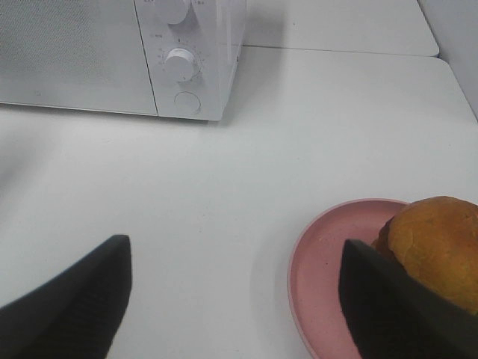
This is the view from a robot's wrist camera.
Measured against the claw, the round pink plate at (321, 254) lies right.
